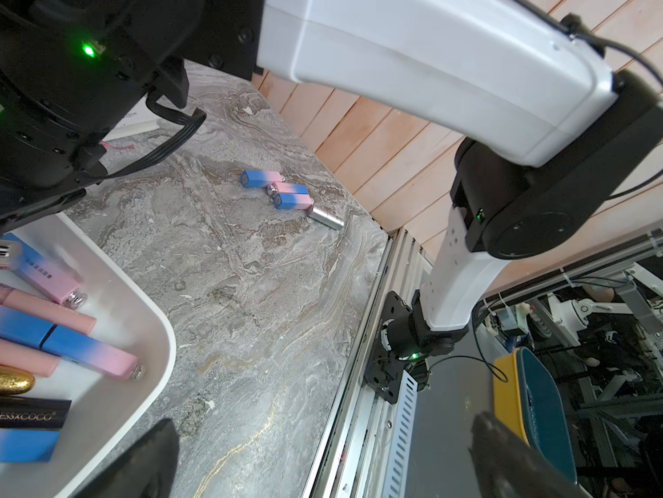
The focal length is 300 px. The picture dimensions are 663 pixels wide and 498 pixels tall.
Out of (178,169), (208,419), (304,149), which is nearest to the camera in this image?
(208,419)

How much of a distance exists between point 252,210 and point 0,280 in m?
0.287

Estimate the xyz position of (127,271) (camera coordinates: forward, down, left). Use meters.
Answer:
(0.320, 0.023, 0.222)

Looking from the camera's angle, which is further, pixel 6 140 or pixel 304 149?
pixel 304 149

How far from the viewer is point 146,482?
7.3 cm

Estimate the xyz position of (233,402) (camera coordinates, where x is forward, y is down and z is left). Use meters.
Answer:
(0.332, 0.162, 0.112)

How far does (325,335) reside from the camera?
18.03 inches

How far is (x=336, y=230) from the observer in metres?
0.592

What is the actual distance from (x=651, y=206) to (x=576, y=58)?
24.45 inches

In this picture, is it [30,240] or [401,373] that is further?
[401,373]

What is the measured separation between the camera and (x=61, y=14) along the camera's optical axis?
4.41 inches

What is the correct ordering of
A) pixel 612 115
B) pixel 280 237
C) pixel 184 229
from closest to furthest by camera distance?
pixel 612 115, pixel 184 229, pixel 280 237

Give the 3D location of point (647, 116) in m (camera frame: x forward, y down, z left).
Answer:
(0.162, -0.065, -0.165)

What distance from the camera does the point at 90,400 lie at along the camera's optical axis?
25.4cm

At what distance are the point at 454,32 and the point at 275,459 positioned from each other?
0.391 meters

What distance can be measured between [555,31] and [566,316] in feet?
4.126

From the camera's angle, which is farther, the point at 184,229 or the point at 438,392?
the point at 438,392

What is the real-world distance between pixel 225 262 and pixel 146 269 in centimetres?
9.5

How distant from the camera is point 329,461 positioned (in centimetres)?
37.5

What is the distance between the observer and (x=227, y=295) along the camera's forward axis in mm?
384

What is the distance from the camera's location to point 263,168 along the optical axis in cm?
53.0

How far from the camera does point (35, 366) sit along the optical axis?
230 millimetres

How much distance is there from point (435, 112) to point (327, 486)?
39.7cm
